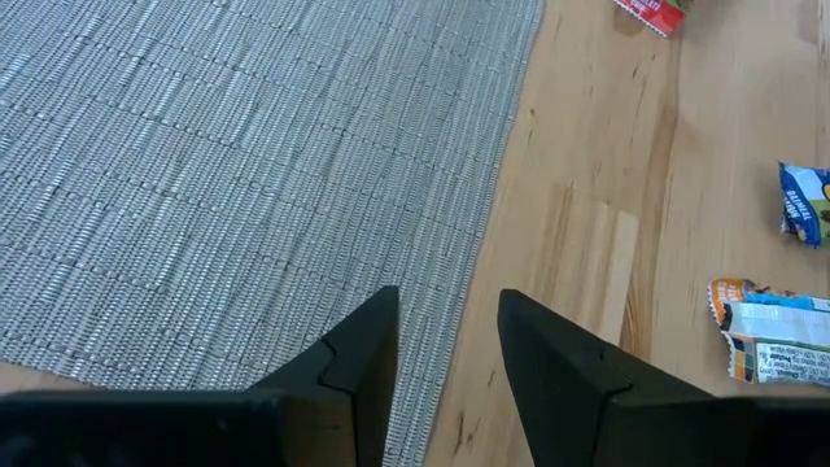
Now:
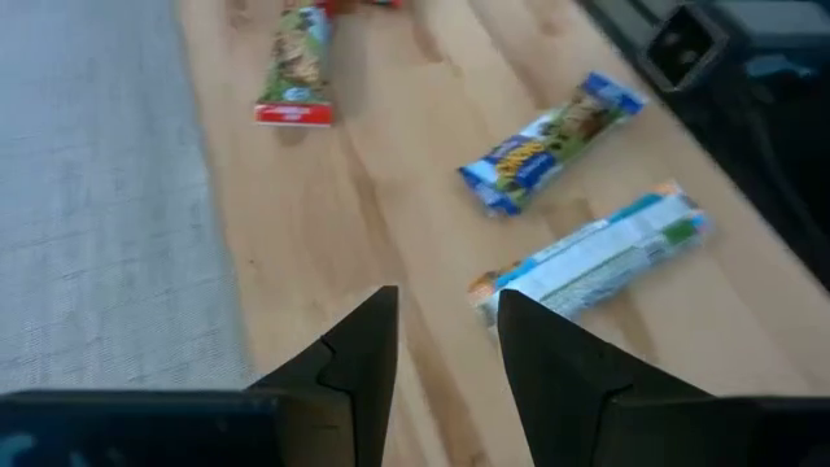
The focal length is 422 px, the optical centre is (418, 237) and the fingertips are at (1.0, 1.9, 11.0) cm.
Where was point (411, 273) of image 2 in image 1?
[666, 222]
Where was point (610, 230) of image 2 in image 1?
out of view
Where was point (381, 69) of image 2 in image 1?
[748, 16]
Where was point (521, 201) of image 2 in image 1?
[828, 238]
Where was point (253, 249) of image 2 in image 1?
[538, 102]
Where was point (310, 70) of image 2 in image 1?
out of view
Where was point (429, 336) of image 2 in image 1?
[651, 296]
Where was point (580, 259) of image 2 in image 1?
out of view
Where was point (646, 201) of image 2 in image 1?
out of view
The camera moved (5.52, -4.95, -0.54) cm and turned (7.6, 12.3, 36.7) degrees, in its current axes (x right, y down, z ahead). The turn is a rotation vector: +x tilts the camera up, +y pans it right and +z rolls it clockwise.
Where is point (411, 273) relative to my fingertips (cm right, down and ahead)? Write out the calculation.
In image 1: (666, 222)
Lens distortion: small
With the camera's turn undone = (666, 222) rotated by (-7.6, -12.3, -36.7) degrees = (524, 169)
Parallax in x = 524 − 411 = 113 px
Pixels from centre = 524 − 418 = 106 px
Depth = (focal length × move right − pixels from centre × move ahead) ÷ parallax = (422 × 5.52 − 106 × (-0.54)) ÷ 113 = (2329.44 − (-57.24)) ÷ 113 = 2386.68 ÷ 113 = 21.1 cm
Right of the camera = (x − centre x) × depth ÷ focal length = (411 − 418) × 21.1 ÷ 422 = -0.4 cm
Down from the camera = (y − centre y) × depth ÷ focal length = (273 − 237) × 21.1 ÷ 422 = 1.8 cm
Offset = (right, down, depth) − fingertips = (-0.4, 1.8, 21.1) − (1.0, 1.9, 11.0) = (-1.4, -0.1, 10.1) cm
If I closed now, would that point be between the fingertips? no
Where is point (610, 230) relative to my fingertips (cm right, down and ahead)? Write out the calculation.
In image 1: out of view, so can't triangulate
Depth ≈ 20.8 cm
Right of the camera = (x − centre x) × depth ÷ focal length = (610 − 418) × 20.8 ÷ 422 = 9.5 cm
Down from the camera = (y − centre y) × depth ÷ focal length = (230 − 237) × 20.8 ÷ 422 = -0.3 cm
Offset = (right, down, depth) − fingertips = (9.5, -0.3, 20.8) − (1.0, 1.9, 11.0) = (8.5, -2.2, 9.8) cm
If I closed now, would that point be between the fingertips? no
